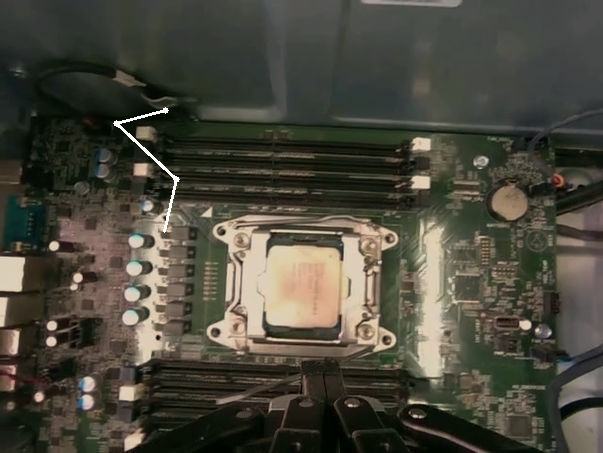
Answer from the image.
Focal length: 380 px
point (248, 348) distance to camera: 20 cm
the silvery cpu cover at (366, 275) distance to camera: 20 cm
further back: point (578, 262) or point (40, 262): point (578, 262)
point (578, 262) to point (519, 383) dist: 8 cm
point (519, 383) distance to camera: 20 cm
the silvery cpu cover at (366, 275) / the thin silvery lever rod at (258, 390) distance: 8 cm
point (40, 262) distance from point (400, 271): 19 cm
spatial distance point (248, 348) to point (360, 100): 14 cm
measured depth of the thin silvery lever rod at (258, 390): 20 cm
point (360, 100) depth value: 18 cm
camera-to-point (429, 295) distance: 21 cm
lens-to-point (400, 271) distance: 21 cm
